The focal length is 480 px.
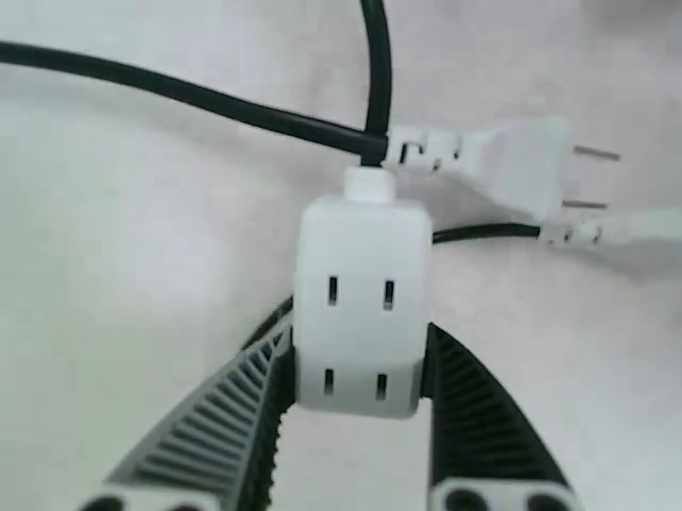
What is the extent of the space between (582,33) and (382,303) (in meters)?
0.085

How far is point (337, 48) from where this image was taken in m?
0.121

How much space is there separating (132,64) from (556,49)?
107 mm

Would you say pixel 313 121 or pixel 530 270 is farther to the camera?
pixel 530 270

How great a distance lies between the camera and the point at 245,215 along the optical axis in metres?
0.139

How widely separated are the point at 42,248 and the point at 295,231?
0.075 metres

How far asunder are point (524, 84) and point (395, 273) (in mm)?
63

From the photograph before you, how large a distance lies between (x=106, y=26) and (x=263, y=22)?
0.039 meters

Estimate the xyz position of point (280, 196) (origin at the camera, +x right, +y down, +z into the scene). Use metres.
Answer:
(-0.017, -0.017, 0.137)

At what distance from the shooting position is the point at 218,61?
12.2 centimetres

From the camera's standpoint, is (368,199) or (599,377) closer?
(368,199)

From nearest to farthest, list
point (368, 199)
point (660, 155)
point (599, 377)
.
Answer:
point (368, 199) < point (660, 155) < point (599, 377)

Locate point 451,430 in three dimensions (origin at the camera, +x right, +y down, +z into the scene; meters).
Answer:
(0.020, 0.033, 0.090)

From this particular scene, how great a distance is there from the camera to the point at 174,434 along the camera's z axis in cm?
8.7

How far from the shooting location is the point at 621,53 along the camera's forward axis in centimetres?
12.2

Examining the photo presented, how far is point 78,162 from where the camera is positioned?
0.435 ft

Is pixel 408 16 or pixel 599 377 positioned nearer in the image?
pixel 408 16

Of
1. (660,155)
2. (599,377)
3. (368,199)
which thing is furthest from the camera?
(599,377)

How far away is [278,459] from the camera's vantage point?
0.588ft

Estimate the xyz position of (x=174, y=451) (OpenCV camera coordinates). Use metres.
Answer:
(-0.029, 0.034, 0.083)

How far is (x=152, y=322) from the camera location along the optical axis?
0.504 feet

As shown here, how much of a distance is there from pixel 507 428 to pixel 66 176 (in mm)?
128

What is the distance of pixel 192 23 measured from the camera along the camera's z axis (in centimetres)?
11.9
